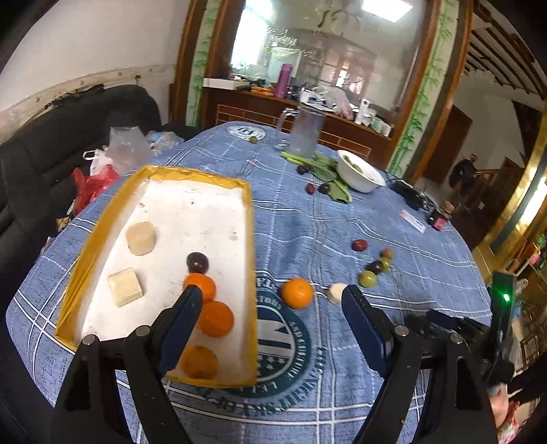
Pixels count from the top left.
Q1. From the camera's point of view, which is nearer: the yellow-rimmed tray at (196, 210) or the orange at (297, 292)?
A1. The orange, by the look of it.

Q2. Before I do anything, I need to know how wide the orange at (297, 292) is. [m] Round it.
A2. Something like 0.03m.

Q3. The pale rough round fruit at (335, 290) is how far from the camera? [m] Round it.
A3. Approximately 0.25m.

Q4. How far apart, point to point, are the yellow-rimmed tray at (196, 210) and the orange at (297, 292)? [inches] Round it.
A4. Close to 8in.

